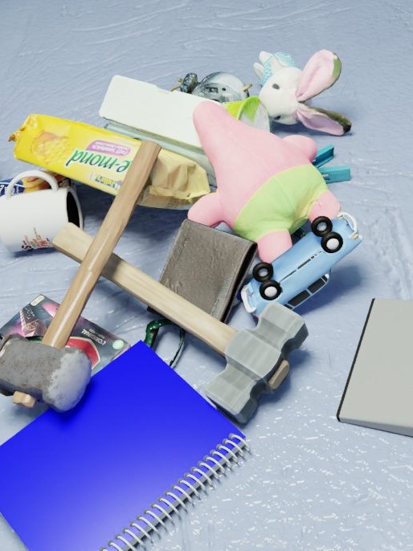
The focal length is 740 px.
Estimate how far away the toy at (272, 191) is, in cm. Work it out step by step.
Endpoints: (194, 108), (336, 215)
Actual size ≈ 21.7 cm
Size in pixels = √((336 - 194)² + (215 - 108)²) = 178 px
Distance from the camera = focal length × actual size / size in pixels = 740 × 21.7 / 178 = 90.2 cm
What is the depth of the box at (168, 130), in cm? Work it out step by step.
Endpoints: (98, 112), (214, 175)
Actual size ≈ 18.3 cm
Size in pixels = √((214 - 98)² + (175 - 112)²) = 132 px
Distance from the camera = focal length × actual size / size in pixels = 740 × 18.3 / 132 = 102.6 cm
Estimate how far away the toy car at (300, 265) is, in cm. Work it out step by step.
Endpoints: (244, 308), (357, 224)
Actual size ≈ 15.5 cm
Size in pixels = √((357 - 244)² + (308 - 224)²) = 141 px
Distance from the camera = focal length × actual size / size in pixels = 740 × 15.5 / 141 = 81.3 cm
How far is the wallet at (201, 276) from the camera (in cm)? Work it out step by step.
Endpoints: (233, 233), (200, 308)
Actual size ≈ 9.4 cm
Size in pixels = √((233 - 200)² + (308 - 233)²) = 82 px
Distance from the camera = focal length × actual size / size in pixels = 740 × 9.4 / 82 = 84.8 cm
